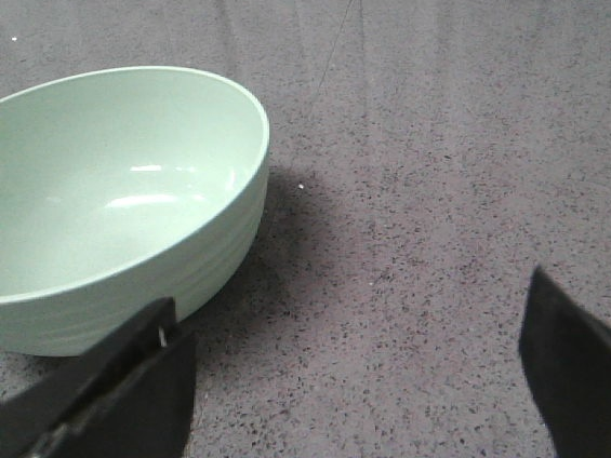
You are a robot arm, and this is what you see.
- Along the approach direction, how far must the gripper still advance to reach the bowl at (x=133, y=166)?
- For the fingertips to be even with the bowl, the arm must advance 26.1 centimetres.
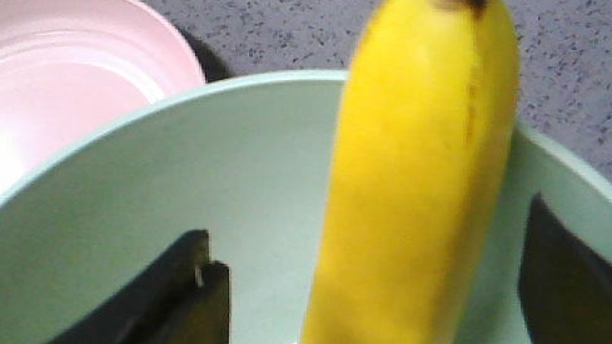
- Along the approach direction, how far must the gripper still advance to reach the bowl at (x=229, y=156)?
- For the fingertips to be even with the bowl at (x=229, y=156), the arm must advance 6.3 centimetres.
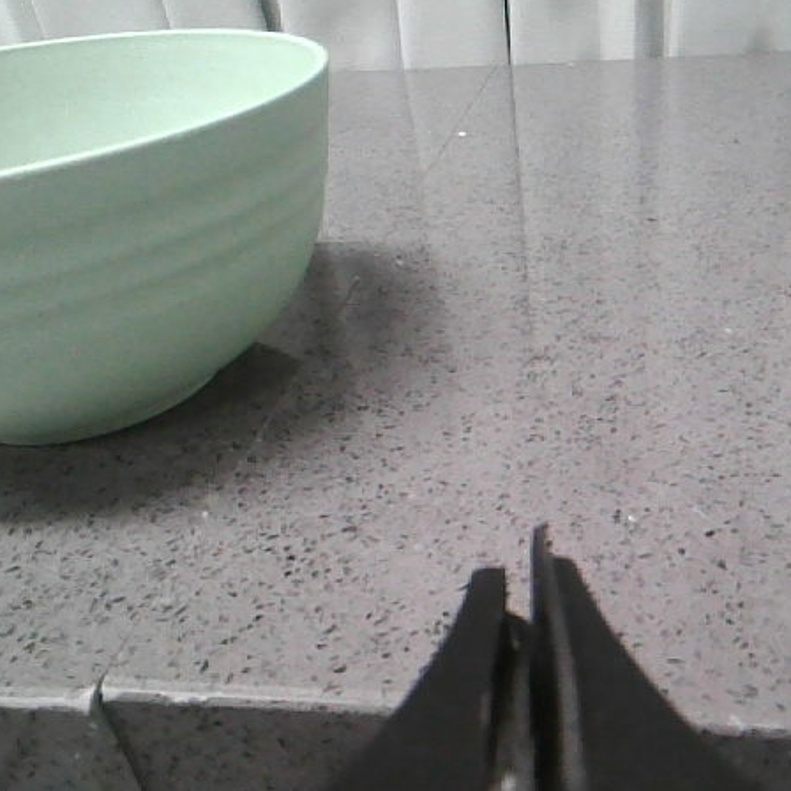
- Along the approach direction, how far must the gripper still advance to reach the bowl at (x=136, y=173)?
- For the fingertips to be even with the bowl, the arm must advance 11.1 centimetres.
